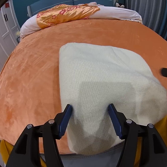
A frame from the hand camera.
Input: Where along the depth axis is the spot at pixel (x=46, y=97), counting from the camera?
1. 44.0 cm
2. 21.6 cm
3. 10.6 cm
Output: 2
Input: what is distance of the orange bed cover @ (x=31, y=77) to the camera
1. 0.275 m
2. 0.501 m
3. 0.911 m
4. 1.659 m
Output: 1
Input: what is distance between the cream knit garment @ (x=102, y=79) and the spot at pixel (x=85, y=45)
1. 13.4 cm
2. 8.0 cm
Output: 1
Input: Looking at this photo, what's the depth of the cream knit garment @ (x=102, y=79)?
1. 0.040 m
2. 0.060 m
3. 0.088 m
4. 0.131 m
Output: 4
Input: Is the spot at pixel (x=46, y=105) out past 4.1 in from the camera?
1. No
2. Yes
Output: 2
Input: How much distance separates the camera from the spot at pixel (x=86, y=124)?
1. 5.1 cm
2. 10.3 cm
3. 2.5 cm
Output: 2
